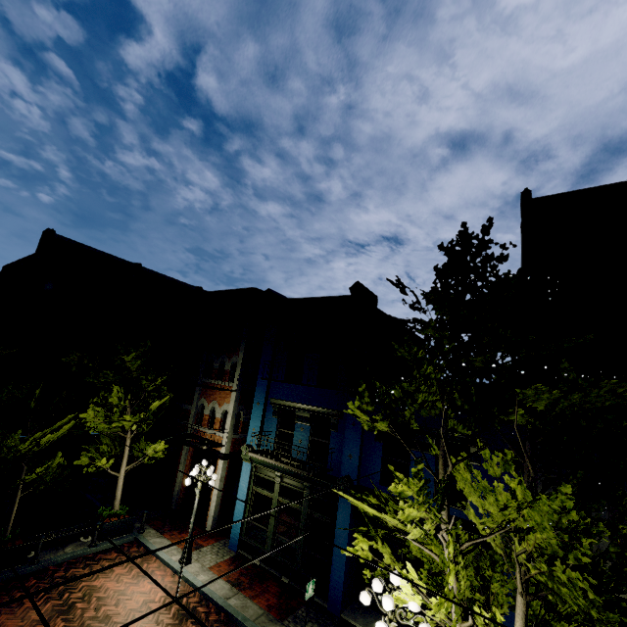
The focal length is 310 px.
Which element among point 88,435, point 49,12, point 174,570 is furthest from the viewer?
point 49,12

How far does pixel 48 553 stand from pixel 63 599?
2.71m

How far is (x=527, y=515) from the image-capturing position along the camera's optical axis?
5254 mm

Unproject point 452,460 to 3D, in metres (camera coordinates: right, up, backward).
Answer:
(3.15, -3.35, -7.13)

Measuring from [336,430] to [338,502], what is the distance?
2.44 meters

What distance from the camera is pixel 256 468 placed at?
13969 mm

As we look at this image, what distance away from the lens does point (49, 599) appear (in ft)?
31.3

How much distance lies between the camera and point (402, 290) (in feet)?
25.5

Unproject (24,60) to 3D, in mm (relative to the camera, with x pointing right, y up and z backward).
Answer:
(-73413, 64221, -79500)

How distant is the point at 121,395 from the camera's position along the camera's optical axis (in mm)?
12531

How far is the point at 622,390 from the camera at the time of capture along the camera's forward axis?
5176 millimetres

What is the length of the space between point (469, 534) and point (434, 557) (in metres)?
2.86

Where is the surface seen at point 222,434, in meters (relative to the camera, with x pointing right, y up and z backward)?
(-4.58, -6.11, -15.84)

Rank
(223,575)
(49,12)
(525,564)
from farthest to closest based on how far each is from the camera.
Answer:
1. (49,12)
2. (525,564)
3. (223,575)

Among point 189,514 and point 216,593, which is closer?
point 216,593

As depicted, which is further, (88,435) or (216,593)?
(88,435)

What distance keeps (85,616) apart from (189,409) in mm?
9454

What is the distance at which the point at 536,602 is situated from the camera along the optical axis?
6359 mm

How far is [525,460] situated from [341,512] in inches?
271

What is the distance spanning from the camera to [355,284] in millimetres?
12555

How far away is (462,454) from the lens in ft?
22.0

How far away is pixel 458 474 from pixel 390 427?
168 cm

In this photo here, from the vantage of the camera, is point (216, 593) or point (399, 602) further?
point (216, 593)
